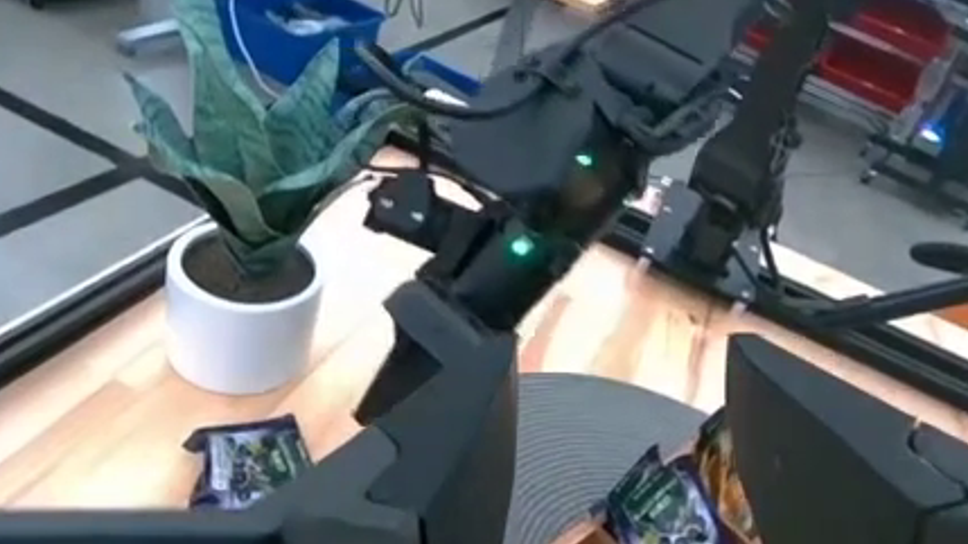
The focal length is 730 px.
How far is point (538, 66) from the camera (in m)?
0.343
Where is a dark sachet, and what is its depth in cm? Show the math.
Position in the image: (253, 452)
Opposite edges: (201, 471), (309, 455)
Size in the image = √((309 - 201)² + (471 - 455)²) = 109 px
Real size ≈ 6.3 cm
Depth = focal length · real size / size in the image = 730 · 6.3 / 109 = 42.2 cm
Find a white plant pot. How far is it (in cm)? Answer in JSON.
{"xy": [240, 346], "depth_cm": 44.5}
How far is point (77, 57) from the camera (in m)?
2.477
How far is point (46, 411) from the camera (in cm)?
41.8
